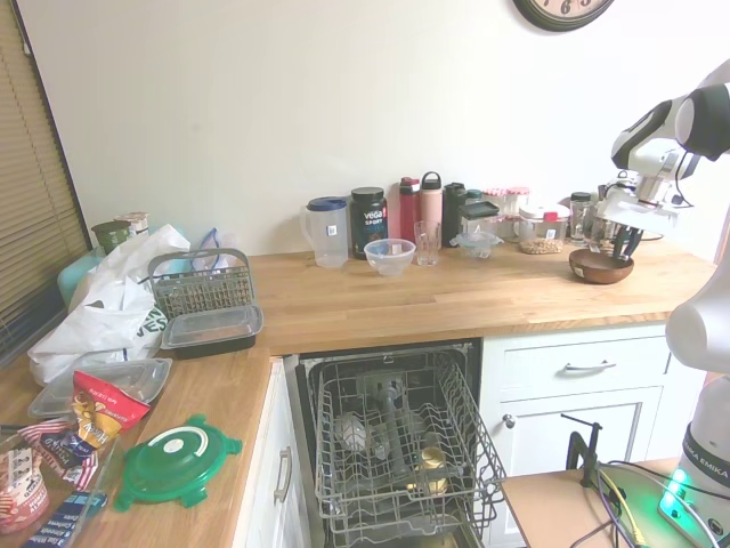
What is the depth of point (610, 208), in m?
1.152
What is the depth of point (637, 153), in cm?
102.6
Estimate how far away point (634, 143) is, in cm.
98.0
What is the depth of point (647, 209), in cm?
114.9
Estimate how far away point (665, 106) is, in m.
0.874
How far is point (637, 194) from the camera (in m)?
1.141
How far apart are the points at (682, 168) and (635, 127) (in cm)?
14.9
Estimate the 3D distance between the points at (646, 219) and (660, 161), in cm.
18.6
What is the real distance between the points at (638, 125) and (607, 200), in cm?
22.8
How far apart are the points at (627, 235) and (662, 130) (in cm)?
35.5
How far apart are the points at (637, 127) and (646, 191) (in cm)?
21.4
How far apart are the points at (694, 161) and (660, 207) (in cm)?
16.5
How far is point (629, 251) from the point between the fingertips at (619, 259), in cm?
3.1
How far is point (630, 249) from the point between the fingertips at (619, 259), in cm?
3.7
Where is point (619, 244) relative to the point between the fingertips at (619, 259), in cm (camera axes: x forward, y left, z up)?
-1.7, 0.9, 3.9
